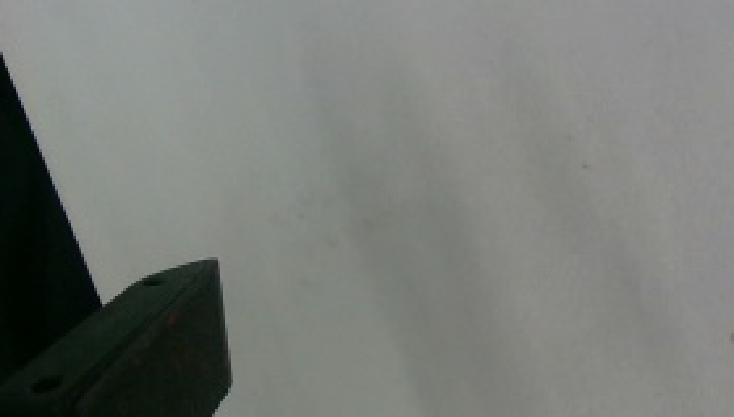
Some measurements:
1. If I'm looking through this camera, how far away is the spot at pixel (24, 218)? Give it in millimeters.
274 mm
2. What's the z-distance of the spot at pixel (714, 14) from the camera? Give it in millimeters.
133 mm
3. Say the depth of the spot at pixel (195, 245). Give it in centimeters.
16.7 cm
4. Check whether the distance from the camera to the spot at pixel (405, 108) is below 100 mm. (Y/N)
N
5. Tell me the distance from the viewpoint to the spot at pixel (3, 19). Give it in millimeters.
174 mm
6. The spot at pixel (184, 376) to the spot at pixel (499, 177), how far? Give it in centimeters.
9.4 cm
